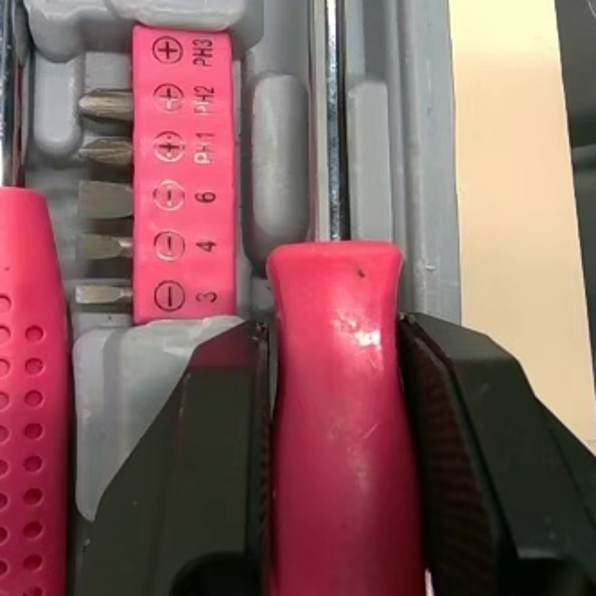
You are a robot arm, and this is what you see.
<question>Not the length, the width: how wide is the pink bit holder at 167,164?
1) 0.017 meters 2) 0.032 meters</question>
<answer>1)</answer>
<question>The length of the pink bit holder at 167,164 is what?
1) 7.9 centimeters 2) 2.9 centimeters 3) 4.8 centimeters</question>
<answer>3)</answer>
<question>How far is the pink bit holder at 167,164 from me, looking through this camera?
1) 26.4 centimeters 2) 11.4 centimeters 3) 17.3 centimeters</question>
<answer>2)</answer>
